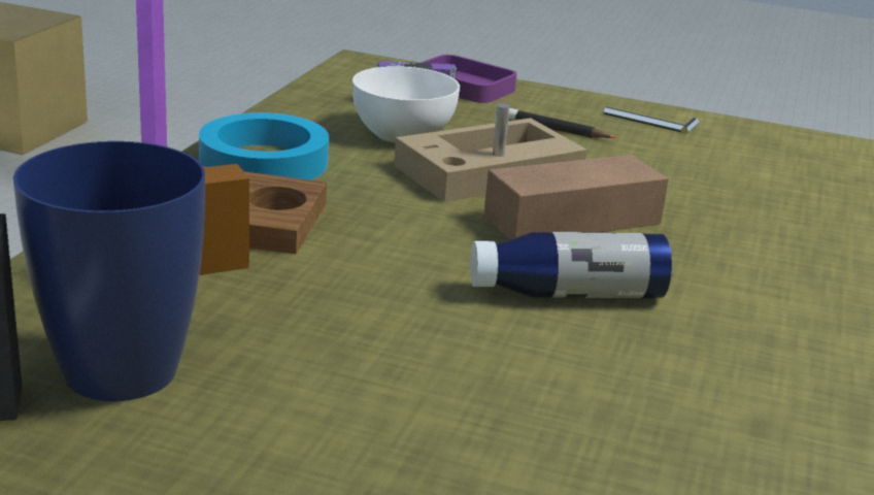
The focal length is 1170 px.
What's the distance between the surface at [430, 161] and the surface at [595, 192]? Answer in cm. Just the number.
13.9
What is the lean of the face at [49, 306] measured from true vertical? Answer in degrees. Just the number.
8
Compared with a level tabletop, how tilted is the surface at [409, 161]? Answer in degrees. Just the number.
90
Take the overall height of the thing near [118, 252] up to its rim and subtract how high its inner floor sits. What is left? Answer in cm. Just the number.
11.8
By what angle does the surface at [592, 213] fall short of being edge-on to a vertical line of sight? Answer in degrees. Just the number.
0
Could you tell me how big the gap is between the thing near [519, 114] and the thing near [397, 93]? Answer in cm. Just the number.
7.0
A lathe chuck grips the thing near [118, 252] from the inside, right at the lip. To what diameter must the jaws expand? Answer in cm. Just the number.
9.4
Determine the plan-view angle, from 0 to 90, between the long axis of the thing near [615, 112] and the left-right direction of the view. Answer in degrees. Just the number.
28
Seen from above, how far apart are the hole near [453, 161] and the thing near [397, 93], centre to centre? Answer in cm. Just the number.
13.0
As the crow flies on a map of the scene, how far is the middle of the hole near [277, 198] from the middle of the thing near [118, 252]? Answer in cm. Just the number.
22.6
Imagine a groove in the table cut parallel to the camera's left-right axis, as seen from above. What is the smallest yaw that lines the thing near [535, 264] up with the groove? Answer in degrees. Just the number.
7
